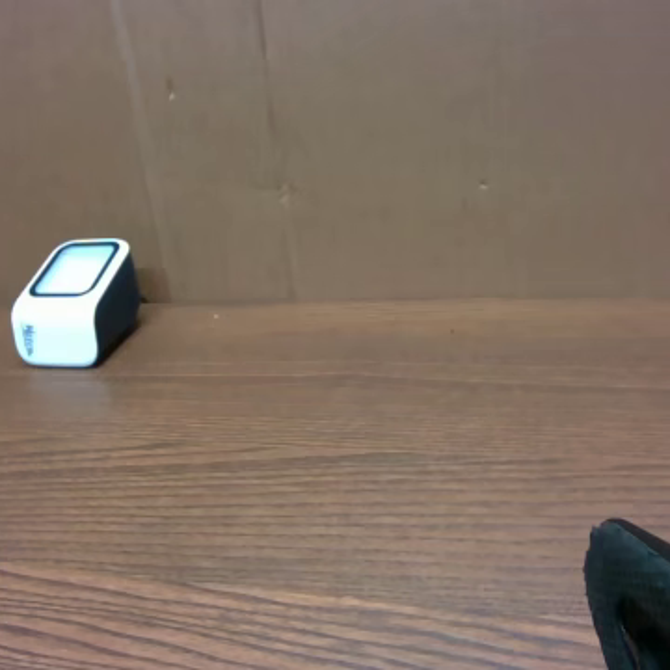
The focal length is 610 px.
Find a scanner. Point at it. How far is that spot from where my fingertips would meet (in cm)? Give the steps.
Where the fingertips would meet: pixel (298, 553), depth: about 9.5 cm
Scanner: pixel (73, 304), depth: about 54.9 cm
Forward = object depth - fingertip depth = 54.9 - 9.5 = 45.4 cm
Right of the fingertips: about -20.6 cm
Down from the fingertips: about -6.0 cm
Total distance = sqrt(forward^2 + right^2 + down^2) = sqrt(45.4^2 + (-20.6)^2 + (-6.0)^2) = 50.2 cm
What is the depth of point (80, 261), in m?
0.60
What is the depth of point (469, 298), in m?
0.61
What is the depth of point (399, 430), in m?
0.43
